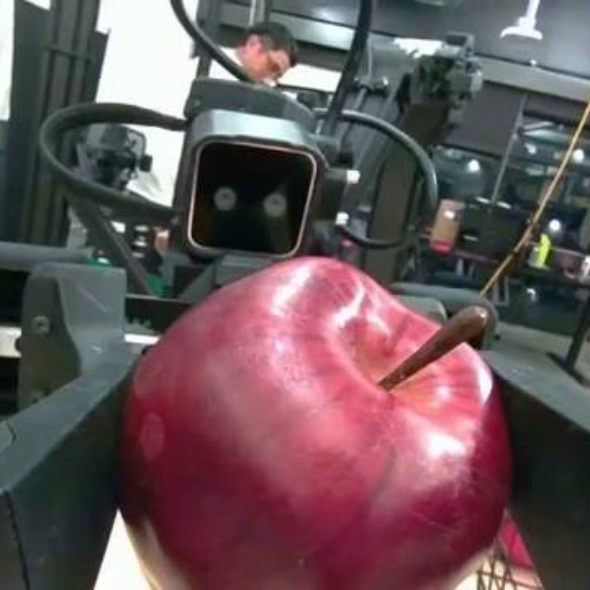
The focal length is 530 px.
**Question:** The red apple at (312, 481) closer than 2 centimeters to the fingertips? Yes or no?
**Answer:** No

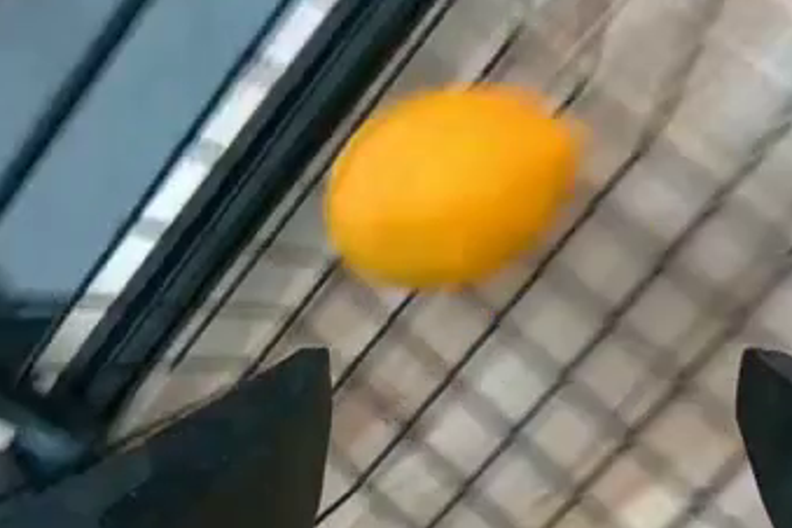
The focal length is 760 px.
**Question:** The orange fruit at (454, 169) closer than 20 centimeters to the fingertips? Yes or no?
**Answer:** Yes

